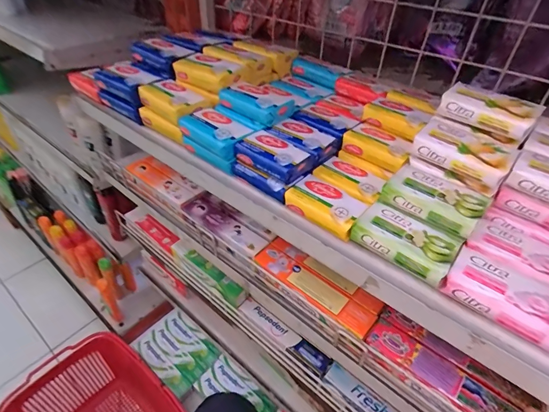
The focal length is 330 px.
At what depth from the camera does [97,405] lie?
0.917 m

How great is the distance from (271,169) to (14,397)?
0.856 meters

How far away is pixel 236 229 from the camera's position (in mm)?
473

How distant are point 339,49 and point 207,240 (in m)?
0.395

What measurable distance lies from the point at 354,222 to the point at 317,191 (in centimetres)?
5.2

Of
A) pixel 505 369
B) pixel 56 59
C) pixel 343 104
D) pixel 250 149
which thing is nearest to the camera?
pixel 505 369

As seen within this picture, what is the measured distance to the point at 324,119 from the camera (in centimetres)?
40.7

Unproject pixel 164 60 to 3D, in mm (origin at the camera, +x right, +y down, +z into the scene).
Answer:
(-157, -209, 475)

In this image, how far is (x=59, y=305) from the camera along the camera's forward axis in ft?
4.451

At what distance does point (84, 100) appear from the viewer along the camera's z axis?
1.669 feet

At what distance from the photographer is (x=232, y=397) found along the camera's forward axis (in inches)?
24.47

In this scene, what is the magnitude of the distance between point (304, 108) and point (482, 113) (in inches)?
7.76

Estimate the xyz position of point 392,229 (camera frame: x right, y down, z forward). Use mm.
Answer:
(104, 21, 294)

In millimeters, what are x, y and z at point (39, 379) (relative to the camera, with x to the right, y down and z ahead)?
(-559, 413, 787)

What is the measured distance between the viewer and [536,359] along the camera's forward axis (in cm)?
24.2

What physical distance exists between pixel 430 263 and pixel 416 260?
0.41 inches

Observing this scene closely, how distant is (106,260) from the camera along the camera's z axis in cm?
91.3

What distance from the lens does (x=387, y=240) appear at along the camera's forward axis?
0.942ft

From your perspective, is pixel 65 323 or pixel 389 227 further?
pixel 65 323

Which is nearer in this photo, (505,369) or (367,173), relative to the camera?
(505,369)

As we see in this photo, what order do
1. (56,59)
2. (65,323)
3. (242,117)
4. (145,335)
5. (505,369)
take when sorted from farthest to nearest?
(65,323)
(145,335)
(56,59)
(242,117)
(505,369)

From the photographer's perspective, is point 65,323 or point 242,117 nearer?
point 242,117

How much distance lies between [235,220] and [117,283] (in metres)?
0.738
